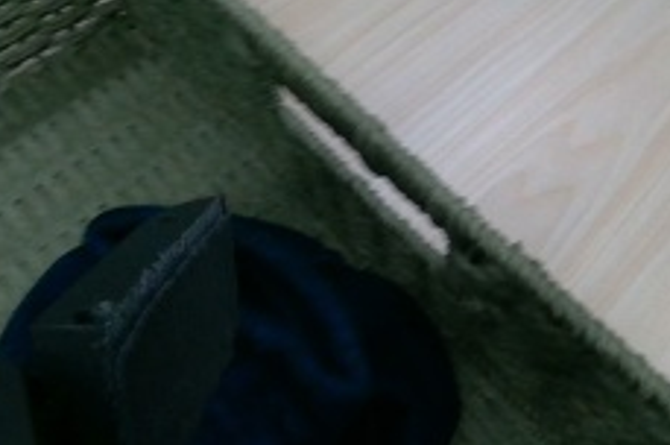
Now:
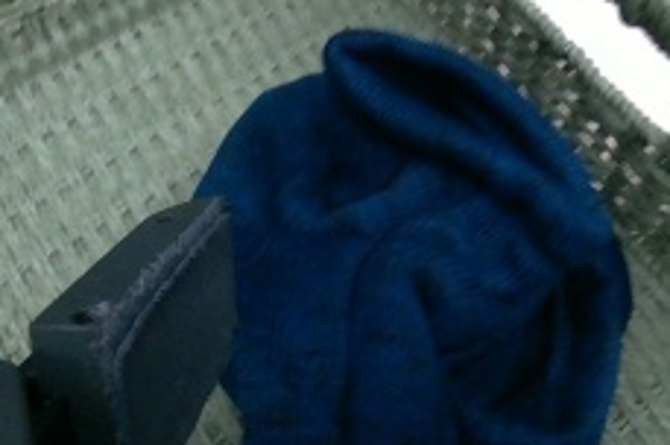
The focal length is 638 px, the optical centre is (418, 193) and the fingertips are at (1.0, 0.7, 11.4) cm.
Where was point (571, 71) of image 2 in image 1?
[359, 202]
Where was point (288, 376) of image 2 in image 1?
out of view
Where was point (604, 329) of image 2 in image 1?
out of view
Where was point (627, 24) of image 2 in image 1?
[375, 174]
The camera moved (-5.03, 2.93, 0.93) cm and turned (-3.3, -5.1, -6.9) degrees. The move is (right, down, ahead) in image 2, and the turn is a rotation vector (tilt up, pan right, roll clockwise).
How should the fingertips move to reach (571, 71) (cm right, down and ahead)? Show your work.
Match in image 1: (359, 202)
Lens distortion: small
With the camera's turn undone = (359, 202) rotated by (3.3, 5.1, 6.9) degrees = (417, 162)
Disparity in x = 417 - 571 = -154 px
Pixels from centre = 417 - 418 = -1 px
Depth = (focal length * move right - pixels from centre * move ahead) / disparity = (638 * (-5.03) - (-1) * 0.93) / (-154) = (-3209.14 - (-0.93)) / (-154) = -3208.21 / (-154) = 20.8 cm
Right of the camera = (x - centre x) * depth / focal length = (571 - 418) * 20.8 / 638 = 5.0 cm
Down from the camera = (y - centre y) * depth / focal length = (71 - 193) * 20.8 / 638 = -4.0 cm
From the fingertips = (right, down, depth) - fingertips = (5.0, -4.0, 20.8) - (1.0, 0.7, 11.4) = (4.0, -4.7, 9.4) cm
Between the fingers? no
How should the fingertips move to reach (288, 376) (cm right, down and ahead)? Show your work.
Match in image 1: out of view, so can't triangulate
Estimated depth: about 12.9 cm
Right of the camera = (x - centre x) * depth / focal length = (288 - 418) * 12.9 / 638 = -2.6 cm
Down from the camera = (y - centre y) * depth / focal length = (376 - 193) * 12.9 / 638 = 3.7 cm
From the fingertips = (right, down, depth) - fingertips = (-2.6, 3.7, 12.9) - (1.0, 0.7, 11.4) = (-3.6, 3.0, 1.5) cm
Between the fingers? no
